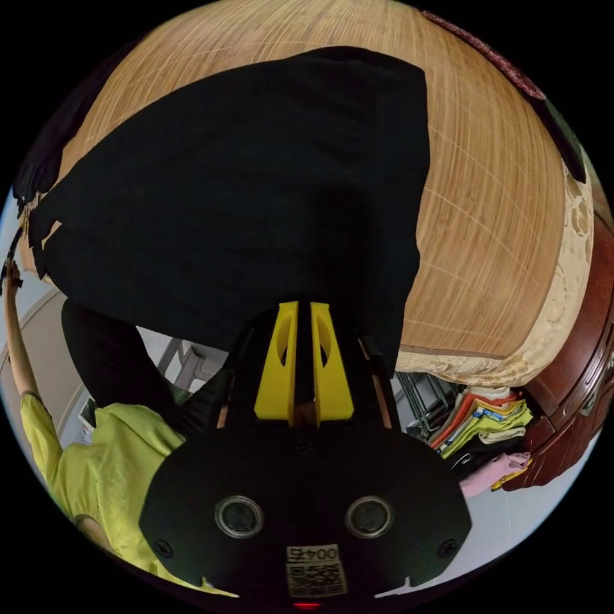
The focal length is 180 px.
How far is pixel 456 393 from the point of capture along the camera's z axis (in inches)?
19.58

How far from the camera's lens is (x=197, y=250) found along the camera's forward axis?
0.554ft

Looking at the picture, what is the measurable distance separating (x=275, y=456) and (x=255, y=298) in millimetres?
175

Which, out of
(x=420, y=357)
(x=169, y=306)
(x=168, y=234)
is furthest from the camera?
(x=420, y=357)

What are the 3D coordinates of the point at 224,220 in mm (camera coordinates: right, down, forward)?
(-85, -91, 156)

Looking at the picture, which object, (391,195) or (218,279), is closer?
(391,195)

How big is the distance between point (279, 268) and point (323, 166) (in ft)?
0.366

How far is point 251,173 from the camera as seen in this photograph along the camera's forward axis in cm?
13.3

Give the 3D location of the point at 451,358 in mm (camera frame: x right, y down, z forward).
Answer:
(287, 95, 278)

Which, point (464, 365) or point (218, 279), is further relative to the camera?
point (464, 365)

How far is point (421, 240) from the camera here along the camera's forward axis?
0.174 metres

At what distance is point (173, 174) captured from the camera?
12.3 centimetres

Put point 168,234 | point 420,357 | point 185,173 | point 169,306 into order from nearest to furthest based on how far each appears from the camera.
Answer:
point 185,173 < point 168,234 < point 169,306 < point 420,357

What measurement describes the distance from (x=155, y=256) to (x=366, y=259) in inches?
9.97

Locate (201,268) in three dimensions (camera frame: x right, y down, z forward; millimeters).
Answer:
(-123, -49, 179)

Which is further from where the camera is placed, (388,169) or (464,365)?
(464,365)

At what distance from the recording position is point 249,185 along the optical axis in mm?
140

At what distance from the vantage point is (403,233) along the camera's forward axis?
0.541 ft

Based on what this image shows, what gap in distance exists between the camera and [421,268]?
191mm

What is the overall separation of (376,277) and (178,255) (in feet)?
0.762

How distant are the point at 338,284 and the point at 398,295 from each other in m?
0.078

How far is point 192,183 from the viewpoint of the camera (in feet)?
0.433

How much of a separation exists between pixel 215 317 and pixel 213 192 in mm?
148
